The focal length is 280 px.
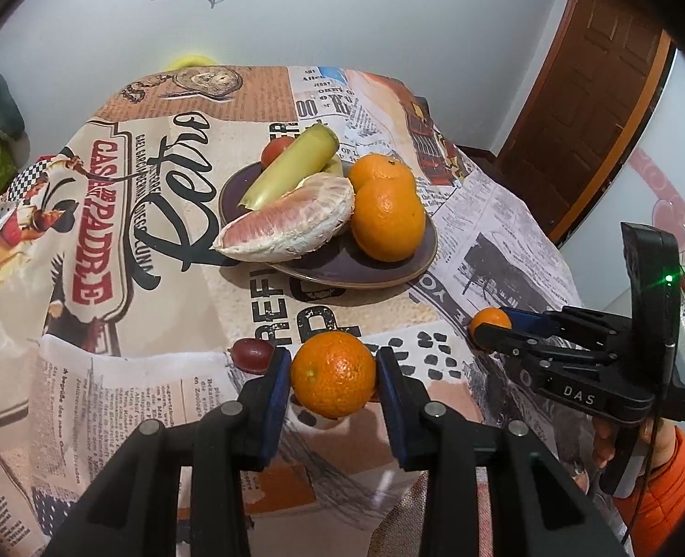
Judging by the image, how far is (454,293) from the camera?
23.5 cm

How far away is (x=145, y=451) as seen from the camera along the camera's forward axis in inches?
2.00

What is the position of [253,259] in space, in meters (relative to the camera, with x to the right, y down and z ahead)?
(-0.054, -0.011, 0.167)

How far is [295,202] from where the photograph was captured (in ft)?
0.584

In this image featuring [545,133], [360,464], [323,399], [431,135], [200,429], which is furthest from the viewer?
[545,133]

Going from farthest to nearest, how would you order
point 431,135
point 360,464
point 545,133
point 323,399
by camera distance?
1. point 545,133
2. point 431,135
3. point 360,464
4. point 323,399

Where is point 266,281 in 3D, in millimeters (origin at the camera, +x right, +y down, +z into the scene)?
(-55, 2, 199)

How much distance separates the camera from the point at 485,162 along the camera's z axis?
189.8 centimetres

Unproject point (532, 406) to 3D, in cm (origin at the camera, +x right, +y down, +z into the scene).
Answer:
(16.1, 10.7, 18.1)

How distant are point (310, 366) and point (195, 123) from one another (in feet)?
1.144

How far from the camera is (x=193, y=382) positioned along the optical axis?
0.142 m

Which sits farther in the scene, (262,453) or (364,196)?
(364,196)

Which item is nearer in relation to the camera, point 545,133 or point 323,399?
point 323,399

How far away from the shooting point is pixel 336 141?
0.234m

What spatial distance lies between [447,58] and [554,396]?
1729 mm

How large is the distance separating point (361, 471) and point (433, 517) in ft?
0.342

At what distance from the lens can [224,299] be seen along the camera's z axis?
18.1 centimetres

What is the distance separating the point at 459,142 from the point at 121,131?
6.760ft

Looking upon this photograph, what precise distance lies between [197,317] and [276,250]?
7.0 centimetres

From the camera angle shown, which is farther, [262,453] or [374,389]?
[374,389]

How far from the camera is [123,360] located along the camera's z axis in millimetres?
139

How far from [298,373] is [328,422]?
5.8 centimetres

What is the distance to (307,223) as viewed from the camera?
6.61 inches
